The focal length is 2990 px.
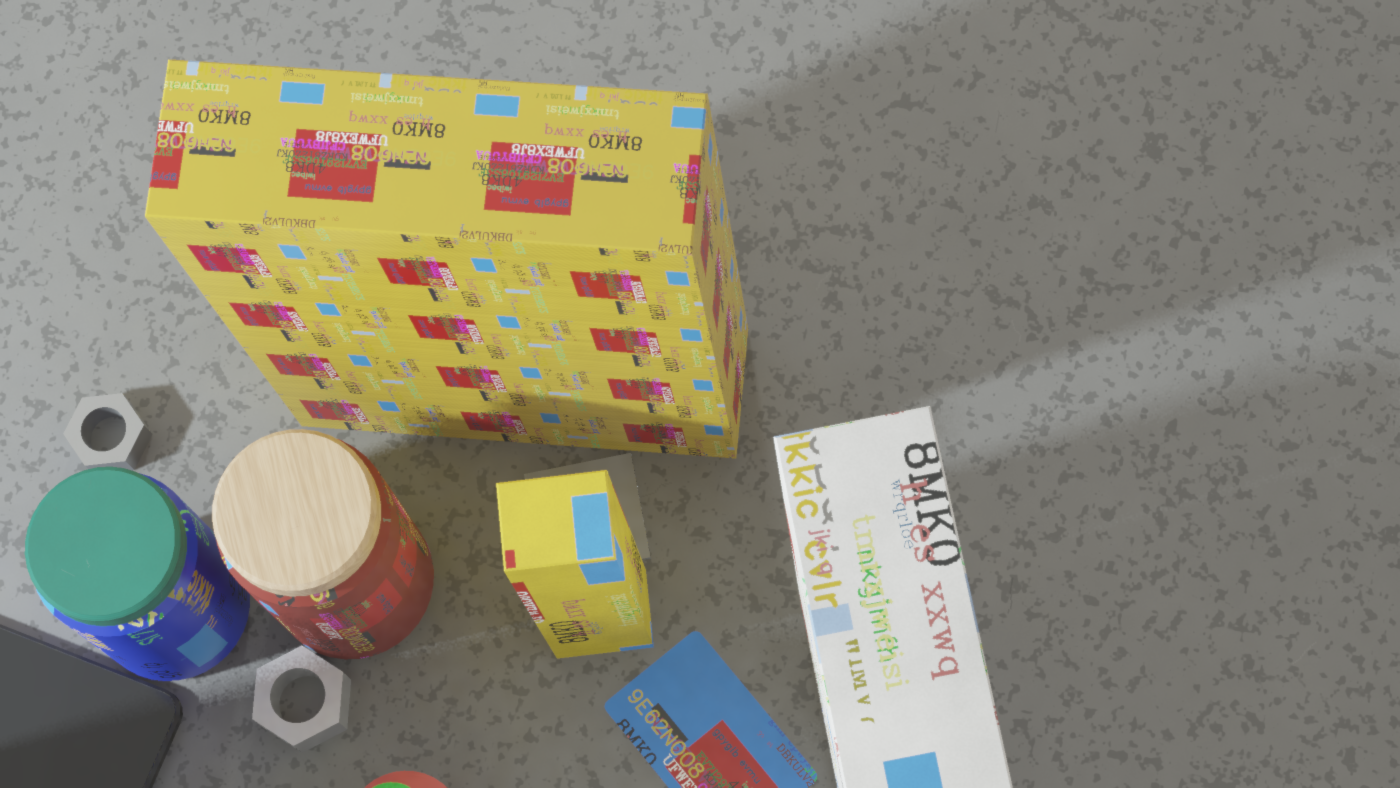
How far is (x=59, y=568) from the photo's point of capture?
1.22 meters

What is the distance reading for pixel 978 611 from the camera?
1.32 meters

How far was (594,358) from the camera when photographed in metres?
1.21

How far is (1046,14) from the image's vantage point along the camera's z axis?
1.40 m

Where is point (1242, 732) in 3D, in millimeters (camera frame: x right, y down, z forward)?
(236, 147, 1299)

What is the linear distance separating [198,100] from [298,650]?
1.029 feet

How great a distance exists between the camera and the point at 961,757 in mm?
1004

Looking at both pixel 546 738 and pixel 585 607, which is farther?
pixel 546 738

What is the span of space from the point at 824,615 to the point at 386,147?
0.23 m

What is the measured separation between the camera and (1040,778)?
1.30m

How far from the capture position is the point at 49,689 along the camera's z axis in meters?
1.33

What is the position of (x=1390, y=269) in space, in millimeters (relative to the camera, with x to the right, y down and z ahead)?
(312, -56, 1351)

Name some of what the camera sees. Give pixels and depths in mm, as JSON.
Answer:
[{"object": "box", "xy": [462, 252], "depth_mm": 1088}, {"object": "card", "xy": [705, 725], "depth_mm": 1314}]

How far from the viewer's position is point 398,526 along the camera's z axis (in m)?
1.24

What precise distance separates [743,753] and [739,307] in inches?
7.69

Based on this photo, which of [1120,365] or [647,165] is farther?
[1120,365]

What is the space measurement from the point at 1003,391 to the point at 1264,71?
196mm
